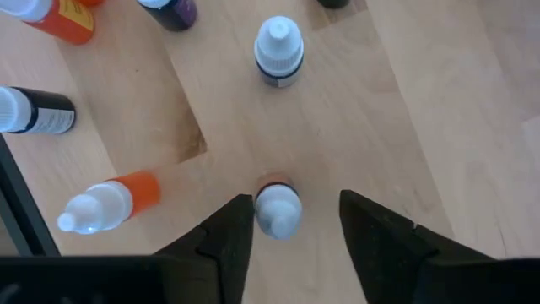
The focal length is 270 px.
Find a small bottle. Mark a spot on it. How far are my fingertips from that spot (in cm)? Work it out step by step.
Where the fingertips would meet: pixel (299, 201), depth ≈ 10.9 cm
Small bottle: pixel (278, 49), depth ≈ 8.8 cm
Forward = object depth - fingertip depth = 8.8 - 10.9 = -2.1 cm
Right of the fingertips ≈ -0.9 cm
Down from the fingertips ≈ -5.3 cm
Straight-line distance = sqrt(forward^2 + right^2 + down^2) = sqrt((-2.1)^2 + (-0.9)^2 + (-5.3)^2) = 5.8 cm
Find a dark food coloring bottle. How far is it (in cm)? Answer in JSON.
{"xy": [36, 111], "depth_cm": 11.0}
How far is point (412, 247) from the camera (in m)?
0.063
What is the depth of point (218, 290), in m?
0.060
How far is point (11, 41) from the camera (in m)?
0.129
